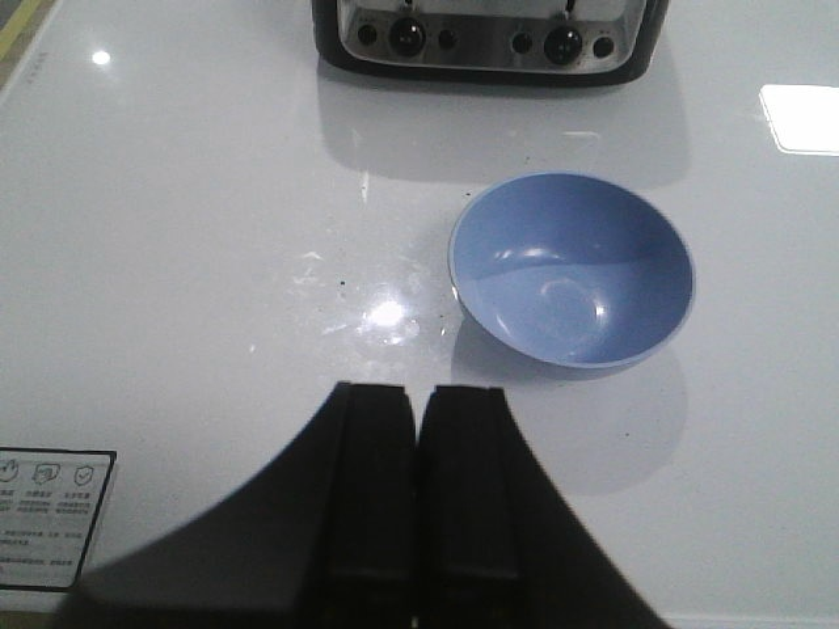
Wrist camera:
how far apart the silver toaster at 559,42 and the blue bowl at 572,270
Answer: Approx. 7.1 inches.
